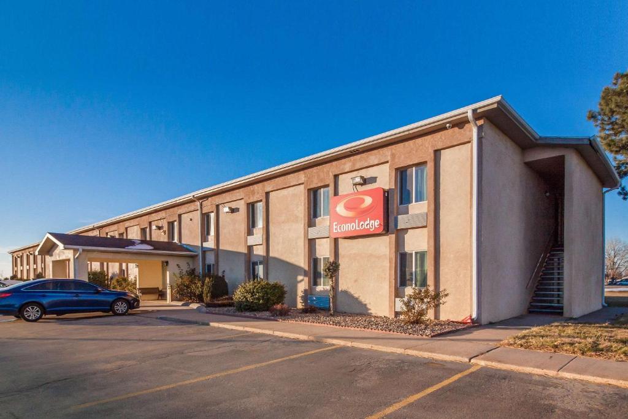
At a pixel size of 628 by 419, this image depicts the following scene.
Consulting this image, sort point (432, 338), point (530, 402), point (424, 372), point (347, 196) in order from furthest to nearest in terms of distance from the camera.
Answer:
point (347, 196), point (432, 338), point (424, 372), point (530, 402)

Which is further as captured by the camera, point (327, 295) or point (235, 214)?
point (235, 214)

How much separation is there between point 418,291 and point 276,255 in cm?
872

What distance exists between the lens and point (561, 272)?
54.3 feet

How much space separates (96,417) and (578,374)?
7194mm

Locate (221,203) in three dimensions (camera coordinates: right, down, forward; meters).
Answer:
(-5.21, -0.35, 23.08)

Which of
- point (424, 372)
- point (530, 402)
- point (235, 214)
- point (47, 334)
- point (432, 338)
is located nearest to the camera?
point (530, 402)

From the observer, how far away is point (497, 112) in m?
12.1

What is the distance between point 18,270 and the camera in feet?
178

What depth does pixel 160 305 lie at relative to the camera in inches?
842

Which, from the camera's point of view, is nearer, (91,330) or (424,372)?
(424,372)

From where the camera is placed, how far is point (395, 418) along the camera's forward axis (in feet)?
16.6

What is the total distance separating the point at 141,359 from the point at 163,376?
5.89ft

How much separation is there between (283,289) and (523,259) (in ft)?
30.8

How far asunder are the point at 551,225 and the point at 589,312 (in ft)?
13.7

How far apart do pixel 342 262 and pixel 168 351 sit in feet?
26.9

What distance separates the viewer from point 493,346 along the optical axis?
8.85 m

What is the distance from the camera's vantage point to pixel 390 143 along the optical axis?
1468cm

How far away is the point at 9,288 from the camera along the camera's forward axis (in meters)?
14.9

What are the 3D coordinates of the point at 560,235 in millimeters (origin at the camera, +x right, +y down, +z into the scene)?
(11538, 1233, 19094)

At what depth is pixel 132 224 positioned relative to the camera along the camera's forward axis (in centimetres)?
3161

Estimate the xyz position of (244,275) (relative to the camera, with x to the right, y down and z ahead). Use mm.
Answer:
(-3602, 3396, 21141)

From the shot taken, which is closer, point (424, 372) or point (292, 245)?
point (424, 372)
